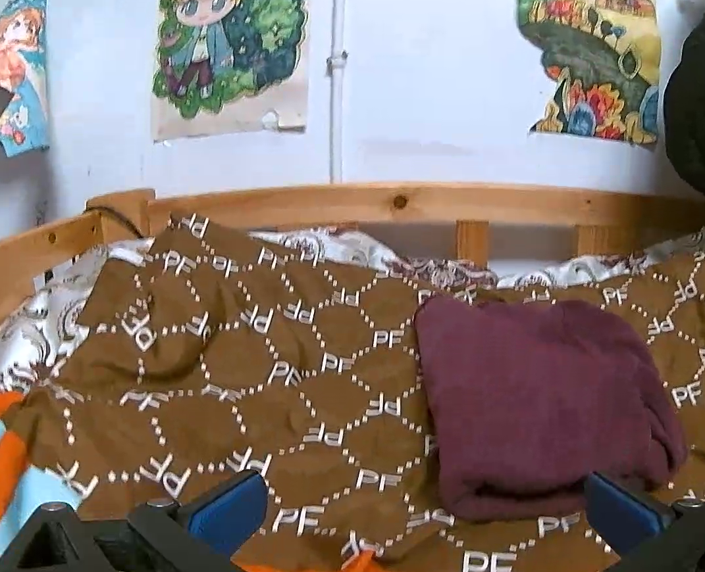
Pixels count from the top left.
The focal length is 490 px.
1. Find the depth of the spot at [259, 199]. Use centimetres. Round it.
68 centimetres
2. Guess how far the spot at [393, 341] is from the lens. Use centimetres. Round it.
52 centimetres
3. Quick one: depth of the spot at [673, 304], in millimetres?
497 millimetres
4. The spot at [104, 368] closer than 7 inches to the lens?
no
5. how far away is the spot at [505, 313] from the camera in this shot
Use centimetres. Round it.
50 centimetres
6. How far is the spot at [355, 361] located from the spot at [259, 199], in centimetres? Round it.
31 centimetres
